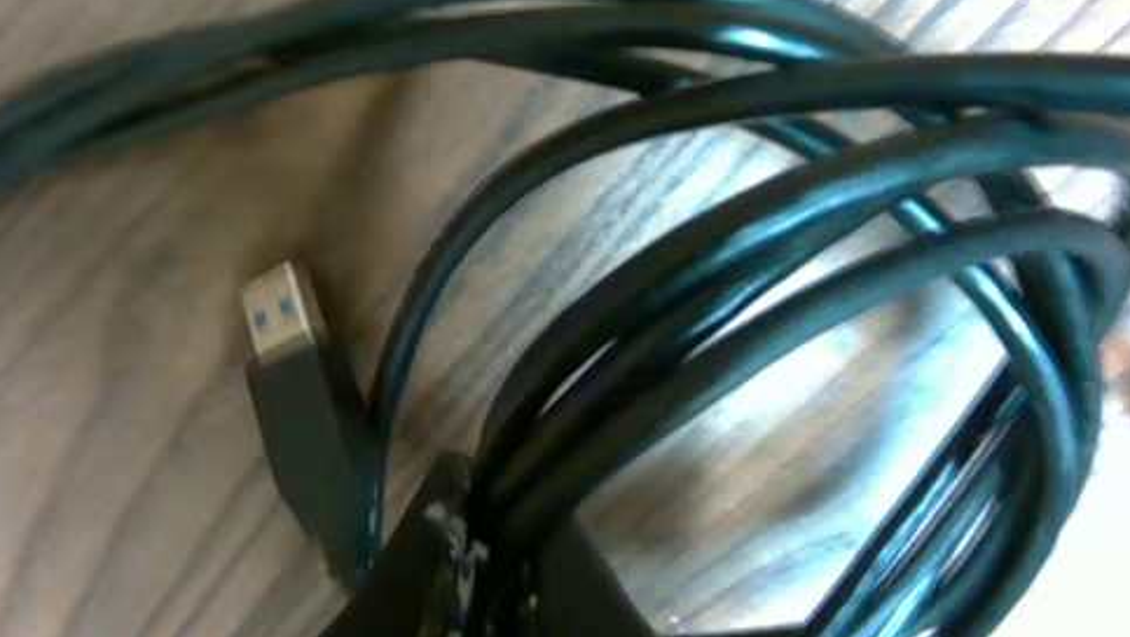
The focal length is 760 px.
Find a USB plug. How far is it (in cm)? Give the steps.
Location: (300, 378)
Endpoints: (265, 443), (363, 412)
Size in the image = sqrt((363 - 265)^2 + (443 - 412)^2) = 103 px
Real size: about 1.6 cm
Depth = focal length * real size / size in the image = 760 * 1.6 / 103 = 11.8 cm
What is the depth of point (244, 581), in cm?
14.7
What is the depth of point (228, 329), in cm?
12.9
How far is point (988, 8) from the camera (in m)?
0.114
